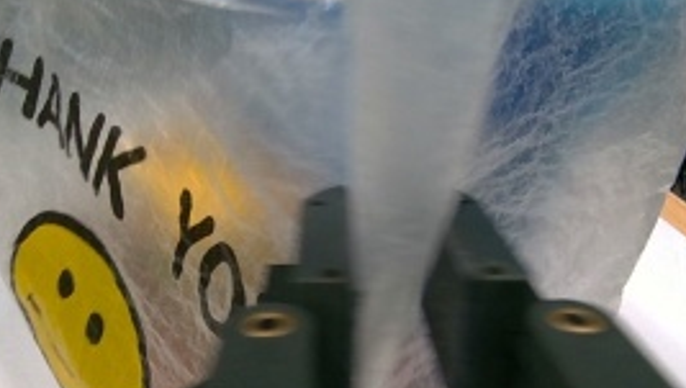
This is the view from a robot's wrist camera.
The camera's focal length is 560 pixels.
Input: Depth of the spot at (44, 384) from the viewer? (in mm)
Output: 267 millimetres
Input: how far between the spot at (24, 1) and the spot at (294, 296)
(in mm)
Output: 189 millimetres
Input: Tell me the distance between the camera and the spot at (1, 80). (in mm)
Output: 223 millimetres
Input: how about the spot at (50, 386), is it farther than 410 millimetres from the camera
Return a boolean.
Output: false
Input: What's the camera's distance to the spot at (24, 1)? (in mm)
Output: 204 millimetres
